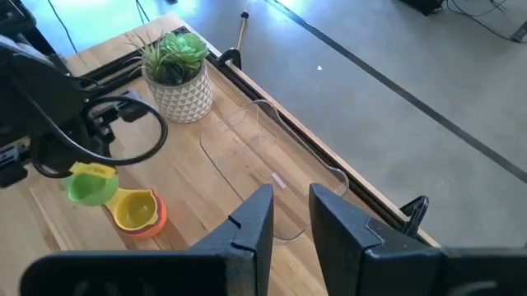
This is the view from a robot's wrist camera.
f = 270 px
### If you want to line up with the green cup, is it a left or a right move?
left

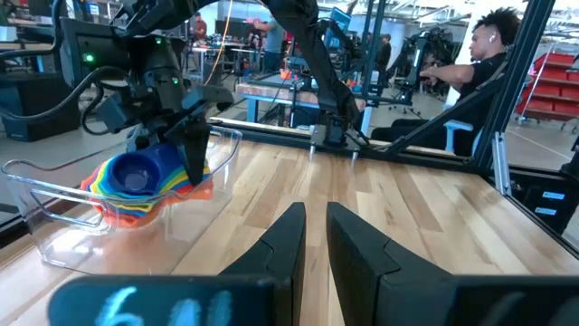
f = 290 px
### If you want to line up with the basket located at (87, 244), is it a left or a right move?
left

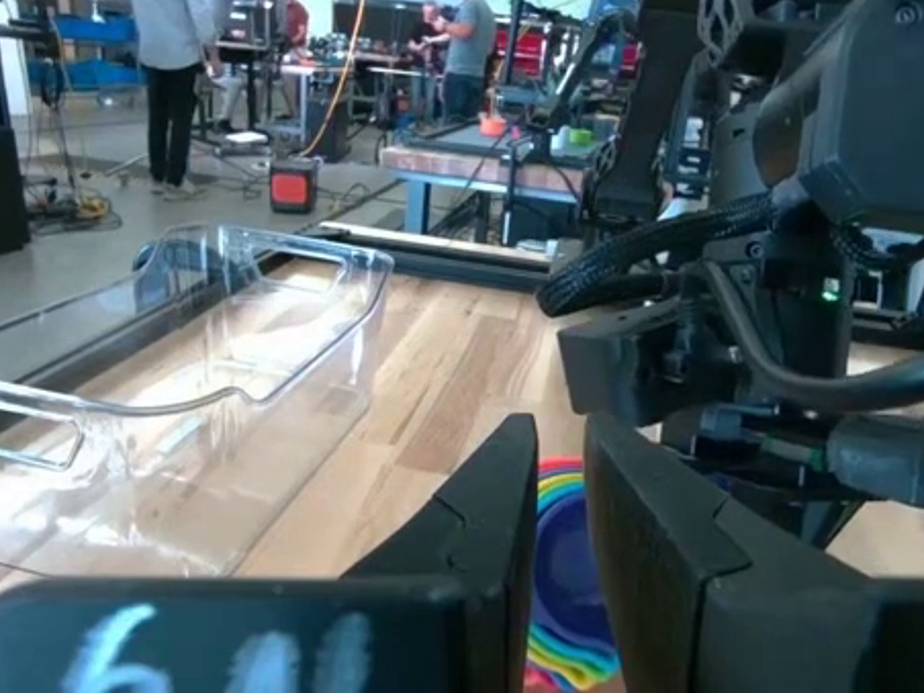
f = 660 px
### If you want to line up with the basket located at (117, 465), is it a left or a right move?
left

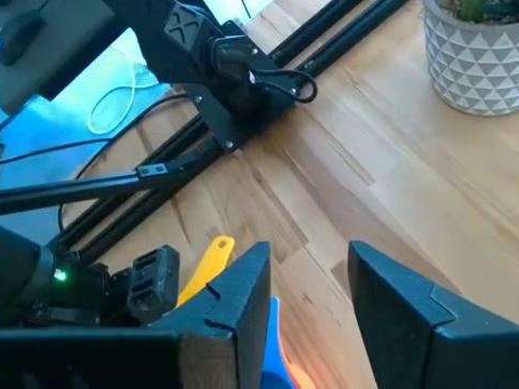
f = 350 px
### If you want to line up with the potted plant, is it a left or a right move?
right

